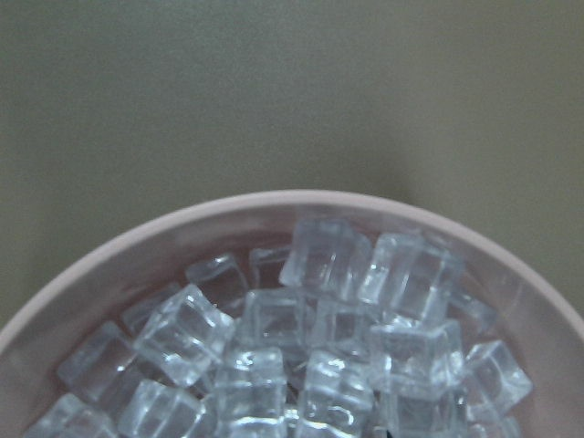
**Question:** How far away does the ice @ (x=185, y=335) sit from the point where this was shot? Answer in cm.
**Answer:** Roughly 15.6 cm

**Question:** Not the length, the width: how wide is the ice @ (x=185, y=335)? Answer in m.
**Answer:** Roughly 0.030 m

